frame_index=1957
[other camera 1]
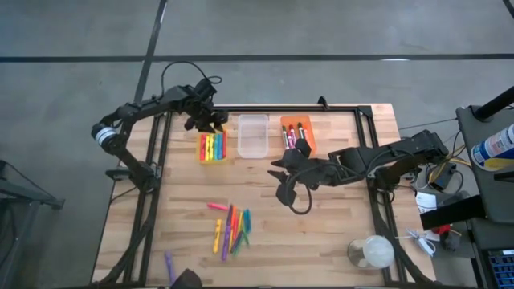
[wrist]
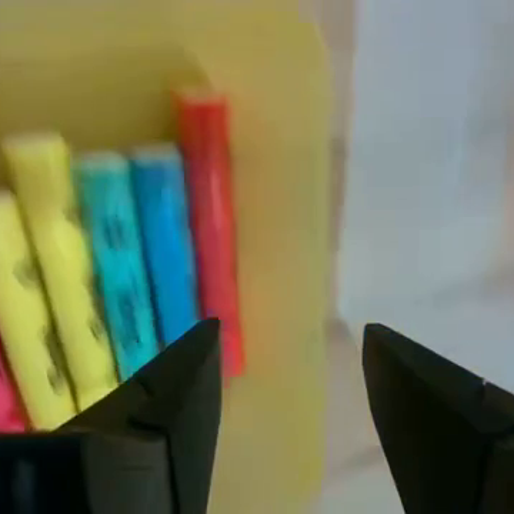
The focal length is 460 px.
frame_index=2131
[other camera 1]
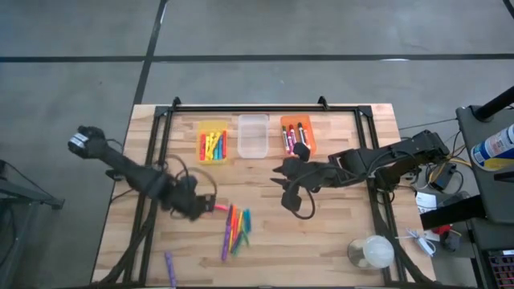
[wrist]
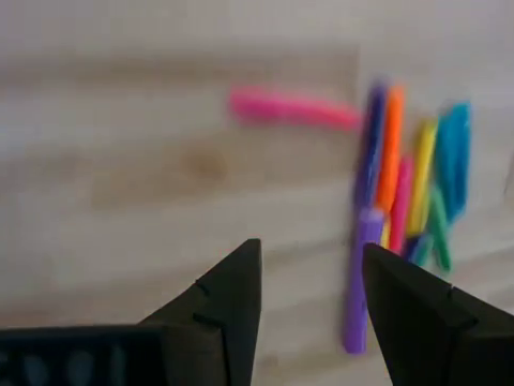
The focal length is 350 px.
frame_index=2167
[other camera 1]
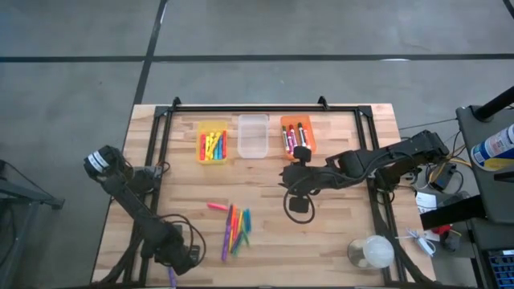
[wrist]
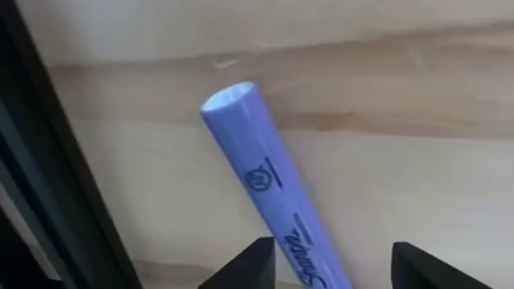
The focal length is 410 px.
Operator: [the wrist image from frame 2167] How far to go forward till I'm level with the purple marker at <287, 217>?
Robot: ~0.9 in
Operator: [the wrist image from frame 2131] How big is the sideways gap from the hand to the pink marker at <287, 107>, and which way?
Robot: 0.4 in to the left
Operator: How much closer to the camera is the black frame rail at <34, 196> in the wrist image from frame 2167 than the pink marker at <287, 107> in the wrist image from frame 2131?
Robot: 2.2 in
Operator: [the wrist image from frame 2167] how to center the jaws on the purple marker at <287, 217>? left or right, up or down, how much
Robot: 0.6 in to the left; 0.1 in up
